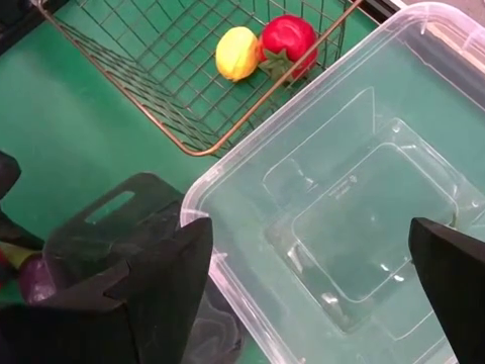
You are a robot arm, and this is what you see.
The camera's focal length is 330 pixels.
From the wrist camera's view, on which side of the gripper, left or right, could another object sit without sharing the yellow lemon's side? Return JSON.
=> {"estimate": "right"}
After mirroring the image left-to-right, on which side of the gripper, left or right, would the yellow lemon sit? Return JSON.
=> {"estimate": "right"}
